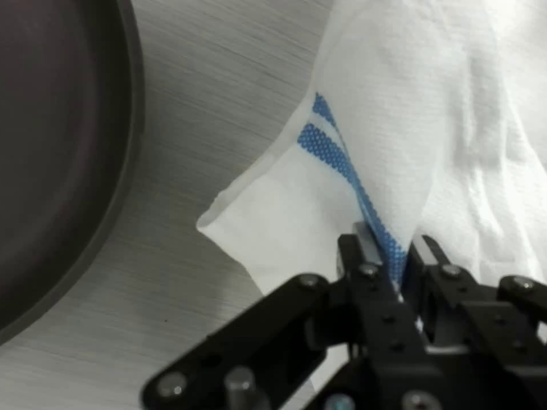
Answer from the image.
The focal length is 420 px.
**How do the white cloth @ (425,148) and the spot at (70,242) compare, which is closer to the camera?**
the white cloth @ (425,148)

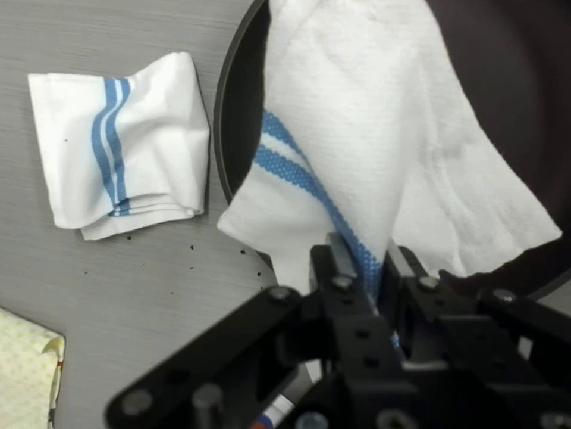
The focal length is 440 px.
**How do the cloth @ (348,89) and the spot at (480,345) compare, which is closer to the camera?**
the spot at (480,345)

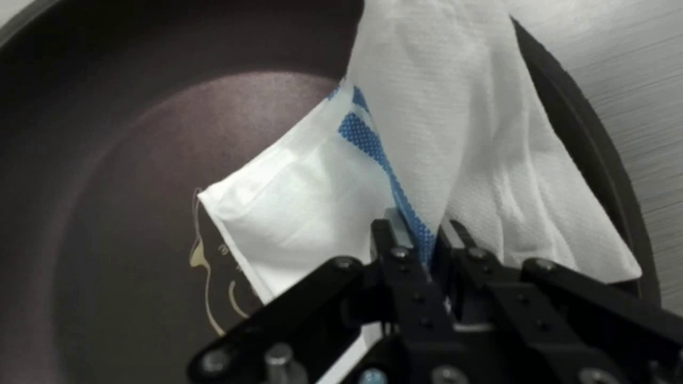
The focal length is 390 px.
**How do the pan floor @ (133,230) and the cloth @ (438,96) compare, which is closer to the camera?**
the cloth

